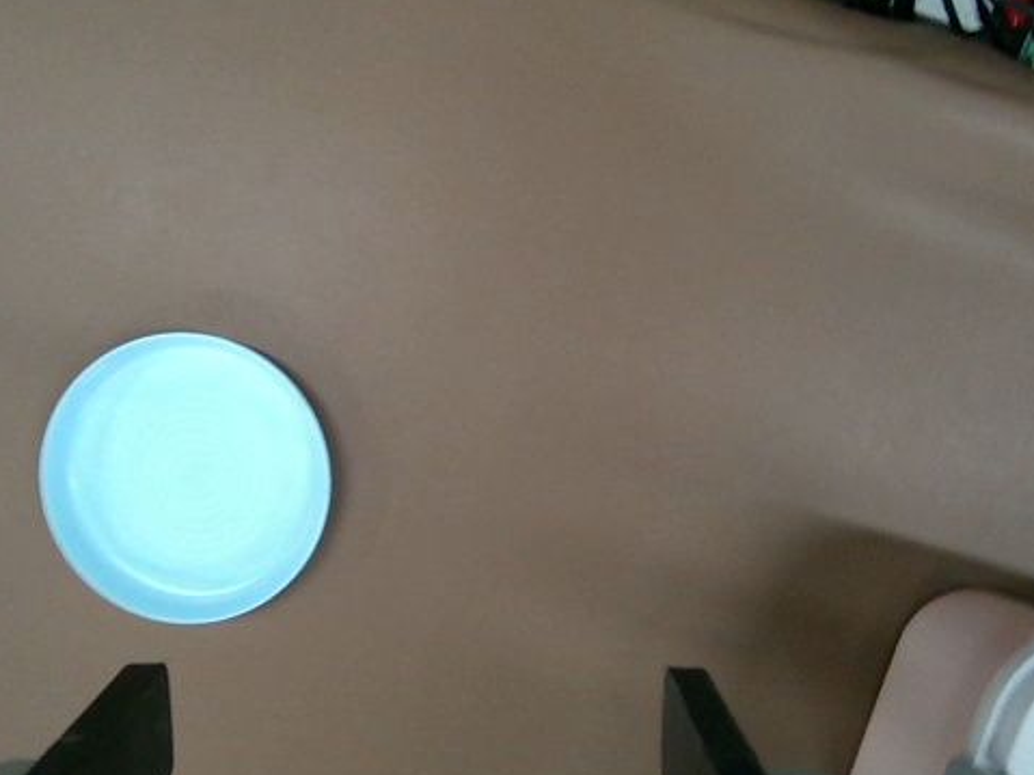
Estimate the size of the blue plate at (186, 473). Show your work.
Real size ~ 18.6 cm
Opposite edges: (39, 478), (329, 478)
Size in pixels = 329 - 39 = 290 px
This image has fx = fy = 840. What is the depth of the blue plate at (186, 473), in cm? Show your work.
Depth = focal length * real size / size in pixels = 840 * 18.6 / 290 = 53.9 cm
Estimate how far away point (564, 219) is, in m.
0.524
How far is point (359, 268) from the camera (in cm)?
53.1
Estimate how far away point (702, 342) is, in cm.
52.6
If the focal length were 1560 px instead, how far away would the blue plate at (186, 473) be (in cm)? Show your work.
Depth = focal length * real size / size in pixels = 1560 * 18.6 / 290 = 100.1 cm
